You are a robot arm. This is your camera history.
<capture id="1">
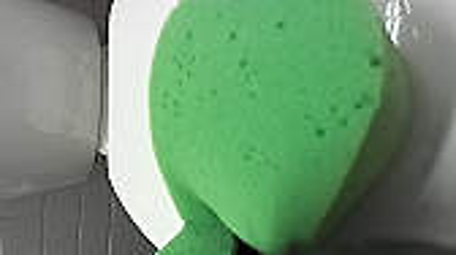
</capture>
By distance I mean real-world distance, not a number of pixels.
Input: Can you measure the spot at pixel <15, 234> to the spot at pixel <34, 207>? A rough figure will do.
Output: 7 cm
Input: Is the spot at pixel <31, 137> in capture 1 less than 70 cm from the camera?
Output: yep
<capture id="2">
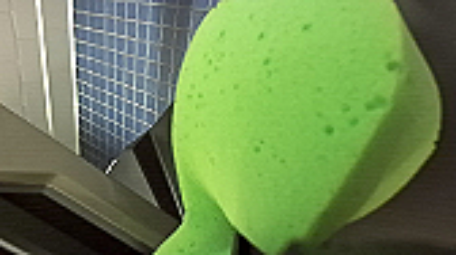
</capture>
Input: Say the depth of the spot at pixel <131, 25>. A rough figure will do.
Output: 72 cm
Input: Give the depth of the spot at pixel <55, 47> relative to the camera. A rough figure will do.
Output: 89 cm
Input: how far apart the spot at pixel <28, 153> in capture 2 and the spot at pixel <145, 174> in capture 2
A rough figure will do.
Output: 23 cm
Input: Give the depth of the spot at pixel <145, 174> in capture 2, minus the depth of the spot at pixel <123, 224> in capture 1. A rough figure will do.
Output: -30 cm
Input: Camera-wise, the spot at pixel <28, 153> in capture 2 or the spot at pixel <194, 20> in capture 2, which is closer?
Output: the spot at pixel <28, 153> in capture 2
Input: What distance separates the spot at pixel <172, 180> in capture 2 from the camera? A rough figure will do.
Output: 40 cm
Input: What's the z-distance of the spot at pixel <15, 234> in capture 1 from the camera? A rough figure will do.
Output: 54 cm
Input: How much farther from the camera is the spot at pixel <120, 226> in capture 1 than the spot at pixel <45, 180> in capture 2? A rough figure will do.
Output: 52 cm
